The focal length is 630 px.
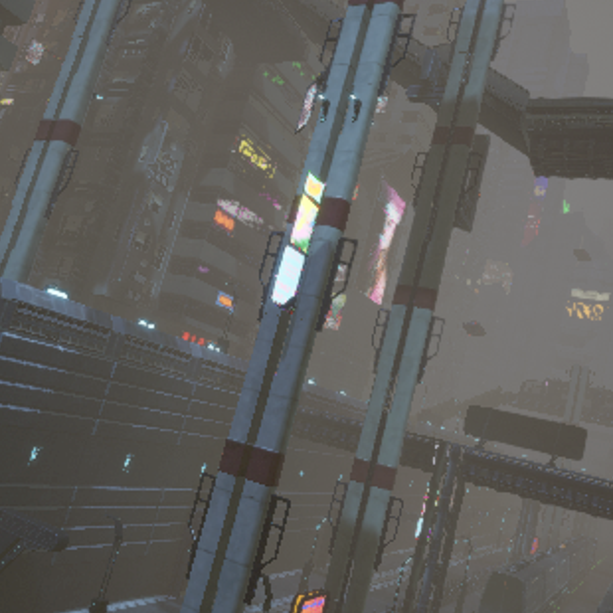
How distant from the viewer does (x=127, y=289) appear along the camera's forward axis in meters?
45.9

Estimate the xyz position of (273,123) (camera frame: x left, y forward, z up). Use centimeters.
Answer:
(249, 5576, 1578)

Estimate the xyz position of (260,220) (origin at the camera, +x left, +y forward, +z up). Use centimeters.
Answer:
(371, 5591, 741)

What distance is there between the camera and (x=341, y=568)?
29.8 m

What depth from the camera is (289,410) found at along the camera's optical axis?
2121cm

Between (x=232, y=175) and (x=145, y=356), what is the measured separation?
73.1 ft

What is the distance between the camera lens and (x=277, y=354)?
22.5 meters

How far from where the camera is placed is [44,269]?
48.6 meters

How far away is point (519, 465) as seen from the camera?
33.6 m

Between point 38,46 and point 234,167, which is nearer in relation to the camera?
point 234,167

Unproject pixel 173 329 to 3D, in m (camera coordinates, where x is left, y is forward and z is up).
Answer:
(10.45, 52.61, -1.91)

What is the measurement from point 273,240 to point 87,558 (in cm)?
3362

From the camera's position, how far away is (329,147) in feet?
76.9

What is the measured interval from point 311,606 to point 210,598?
22.0 meters

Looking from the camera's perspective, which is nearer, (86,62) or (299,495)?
(86,62)

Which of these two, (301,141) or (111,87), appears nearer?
(111,87)

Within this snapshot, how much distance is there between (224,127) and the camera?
174 ft

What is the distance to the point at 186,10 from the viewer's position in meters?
48.9

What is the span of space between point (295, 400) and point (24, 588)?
673 inches

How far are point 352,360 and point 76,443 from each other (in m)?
48.9

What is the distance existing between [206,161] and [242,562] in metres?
38.6

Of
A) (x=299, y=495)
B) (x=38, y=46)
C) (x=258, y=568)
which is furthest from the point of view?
(x=38, y=46)

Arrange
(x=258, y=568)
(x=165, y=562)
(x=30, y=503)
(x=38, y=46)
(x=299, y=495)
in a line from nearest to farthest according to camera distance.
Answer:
(x=258, y=568)
(x=30, y=503)
(x=165, y=562)
(x=299, y=495)
(x=38, y=46)
